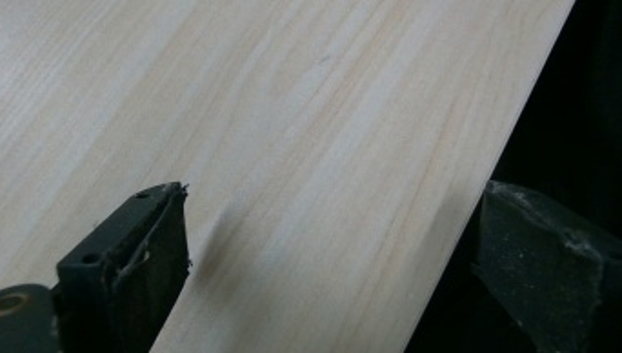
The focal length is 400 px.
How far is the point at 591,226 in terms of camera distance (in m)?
0.068

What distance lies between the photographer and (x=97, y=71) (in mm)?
123

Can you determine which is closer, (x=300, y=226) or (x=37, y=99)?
(x=300, y=226)

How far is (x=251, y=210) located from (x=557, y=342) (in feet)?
0.230

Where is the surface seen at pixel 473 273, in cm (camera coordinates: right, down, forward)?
(3.7, 2.2, 9.2)

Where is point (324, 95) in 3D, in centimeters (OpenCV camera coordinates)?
(0.4, -2.3, 11.3)

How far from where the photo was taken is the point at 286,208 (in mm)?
102

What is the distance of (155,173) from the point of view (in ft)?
0.357

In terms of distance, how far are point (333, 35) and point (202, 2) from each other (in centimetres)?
4.6

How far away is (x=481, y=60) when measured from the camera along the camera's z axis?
113 mm

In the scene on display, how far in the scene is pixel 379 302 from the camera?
0.093m

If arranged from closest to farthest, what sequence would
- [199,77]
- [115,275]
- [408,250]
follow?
[115,275], [408,250], [199,77]

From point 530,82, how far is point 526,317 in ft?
0.216

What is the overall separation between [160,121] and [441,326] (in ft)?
0.306

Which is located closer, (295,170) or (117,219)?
(117,219)

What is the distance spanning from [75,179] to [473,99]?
0.375 feet

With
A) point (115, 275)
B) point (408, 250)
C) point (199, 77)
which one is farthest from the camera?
point (199, 77)

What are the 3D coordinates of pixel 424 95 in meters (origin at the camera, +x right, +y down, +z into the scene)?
(0.032, -0.023, 0.111)

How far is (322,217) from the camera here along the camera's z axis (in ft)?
0.331

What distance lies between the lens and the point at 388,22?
121 mm

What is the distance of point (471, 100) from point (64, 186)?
117mm

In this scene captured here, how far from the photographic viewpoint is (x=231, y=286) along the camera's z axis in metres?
0.097

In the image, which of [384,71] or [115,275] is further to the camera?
[384,71]
